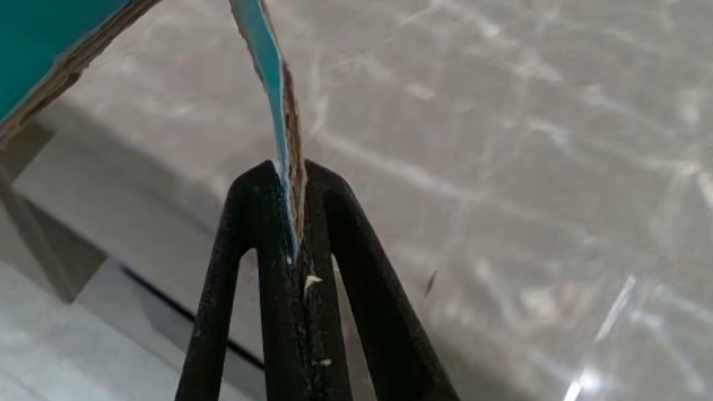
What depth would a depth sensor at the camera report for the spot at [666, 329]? 10.0 in
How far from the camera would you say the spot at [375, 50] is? 10.9 in
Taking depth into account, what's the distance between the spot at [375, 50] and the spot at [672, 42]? 4.6 in
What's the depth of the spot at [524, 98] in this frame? 11.0 in
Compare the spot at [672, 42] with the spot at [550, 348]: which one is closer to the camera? the spot at [550, 348]
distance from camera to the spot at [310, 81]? 10.4 in
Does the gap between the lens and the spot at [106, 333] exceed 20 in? yes
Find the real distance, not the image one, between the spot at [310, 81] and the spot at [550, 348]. 4.7 in
